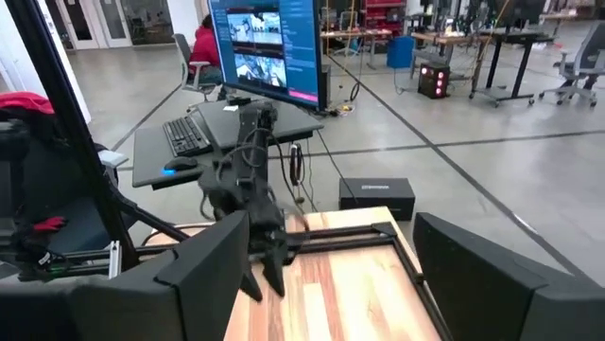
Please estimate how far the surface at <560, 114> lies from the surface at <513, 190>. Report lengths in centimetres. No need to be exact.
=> approx. 242 centimetres
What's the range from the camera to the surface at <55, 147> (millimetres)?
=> approx. 1500 millimetres
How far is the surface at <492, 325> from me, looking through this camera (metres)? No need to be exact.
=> approx. 0.07 metres
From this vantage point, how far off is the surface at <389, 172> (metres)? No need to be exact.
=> approx. 2.94 metres
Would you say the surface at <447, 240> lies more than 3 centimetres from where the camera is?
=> yes
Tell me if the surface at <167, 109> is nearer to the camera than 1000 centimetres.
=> yes
